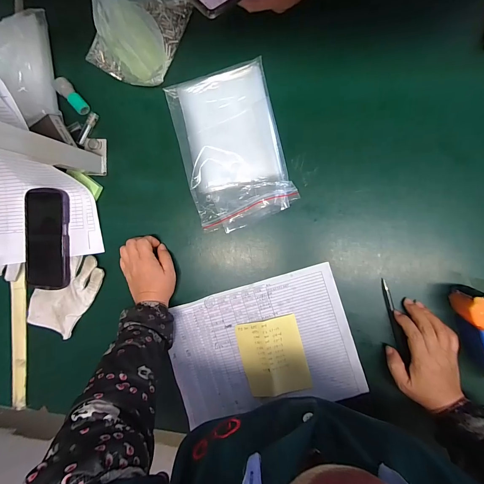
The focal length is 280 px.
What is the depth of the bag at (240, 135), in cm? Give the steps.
Opposite edges: (213, 73), (253, 221)
Real span ≈ 23.3 cm
Apparent span = sqrt((253 - 213)^2 + (221 - 73)^2) = 153 px
Distance = focal length * real span / apparent span = 280 * 23.3 / 153 = 42.6 cm
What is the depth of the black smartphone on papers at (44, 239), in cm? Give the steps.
Opposite edges: (47, 187), (47, 290)
Real span ≈ 17.5 cm
Apparent span = 290 - 187 = 103 px
Distance = focal length * real span / apparent span = 280 * 17.5 / 103 = 47.6 cm
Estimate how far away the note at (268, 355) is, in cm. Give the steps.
Opposite edges: (263, 320), (282, 395)
Real span ≈ 12.0 cm
Apparent span = sqrt((282 - 263)^2 + (395 - 320)^2) = 77 px
Distance = focal length * real span / apparent span = 280 * 12.0 / 77 = 43.6 cm
